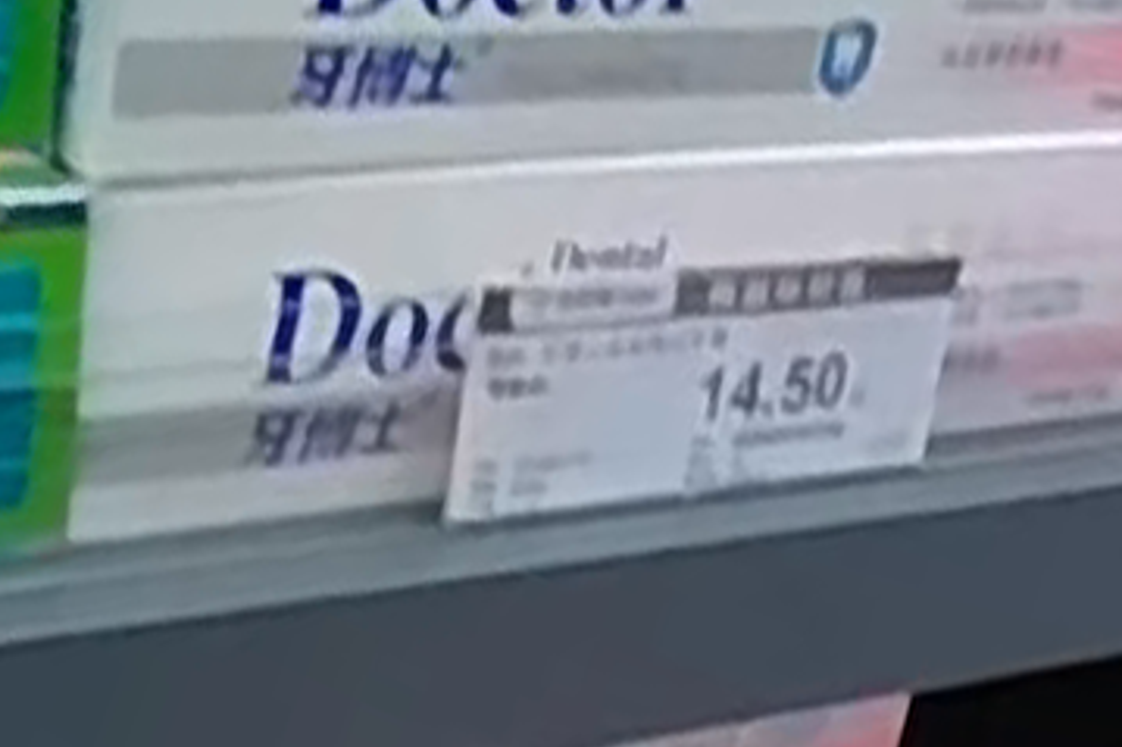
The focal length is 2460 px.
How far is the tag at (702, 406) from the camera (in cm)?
40.9
